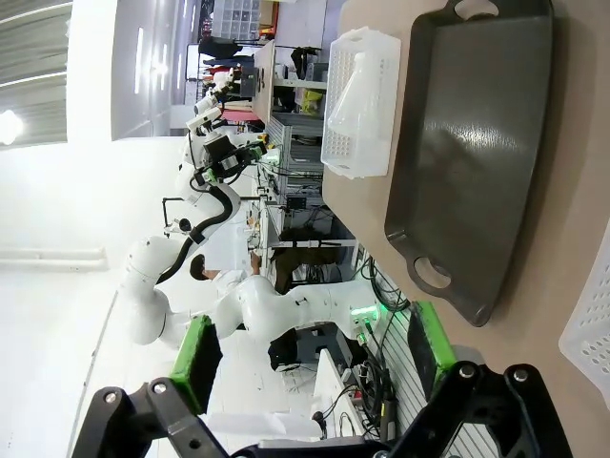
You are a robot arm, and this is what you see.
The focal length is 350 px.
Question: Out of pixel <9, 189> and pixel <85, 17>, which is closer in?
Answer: Pixel <85, 17>

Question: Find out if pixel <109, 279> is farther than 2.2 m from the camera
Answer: Yep

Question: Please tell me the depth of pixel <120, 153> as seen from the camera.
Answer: Around 3.53 m

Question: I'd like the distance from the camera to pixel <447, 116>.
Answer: Around 0.45 m

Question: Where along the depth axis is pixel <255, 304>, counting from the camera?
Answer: Around 0.89 m

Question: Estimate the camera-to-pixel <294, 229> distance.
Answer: Around 3.11 m

